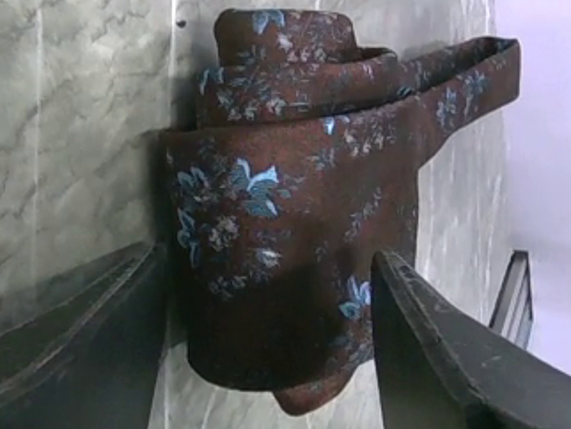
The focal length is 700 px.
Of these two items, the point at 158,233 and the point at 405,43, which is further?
the point at 405,43

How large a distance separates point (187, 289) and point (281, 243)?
0.078 ft

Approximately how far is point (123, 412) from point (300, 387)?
57mm

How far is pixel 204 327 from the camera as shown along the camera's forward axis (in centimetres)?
14.8

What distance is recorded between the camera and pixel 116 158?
0.472ft

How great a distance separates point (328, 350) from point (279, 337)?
1.3cm

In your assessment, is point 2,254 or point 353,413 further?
point 353,413

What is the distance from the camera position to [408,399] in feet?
0.329

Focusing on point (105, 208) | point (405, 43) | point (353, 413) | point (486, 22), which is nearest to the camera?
point (105, 208)

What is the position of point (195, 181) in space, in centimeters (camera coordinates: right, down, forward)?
(-1.8, -0.7, 14.0)

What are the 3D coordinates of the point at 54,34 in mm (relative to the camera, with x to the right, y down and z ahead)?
(-43, -34, 128)

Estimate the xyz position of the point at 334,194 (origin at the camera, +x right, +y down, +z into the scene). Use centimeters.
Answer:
(1.0, -0.4, 14.6)

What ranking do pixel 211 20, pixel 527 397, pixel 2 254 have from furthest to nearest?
pixel 211 20, pixel 2 254, pixel 527 397

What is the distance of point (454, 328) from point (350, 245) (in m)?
0.055

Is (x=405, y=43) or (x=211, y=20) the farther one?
(x=405, y=43)

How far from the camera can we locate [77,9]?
13.3 cm

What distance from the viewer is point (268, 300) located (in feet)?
0.469

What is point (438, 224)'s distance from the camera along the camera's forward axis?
37.9 centimetres

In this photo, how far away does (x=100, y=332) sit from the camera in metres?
0.101

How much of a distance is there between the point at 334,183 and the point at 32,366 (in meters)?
0.077

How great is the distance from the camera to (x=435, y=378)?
82 mm

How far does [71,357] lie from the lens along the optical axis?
0.089 m
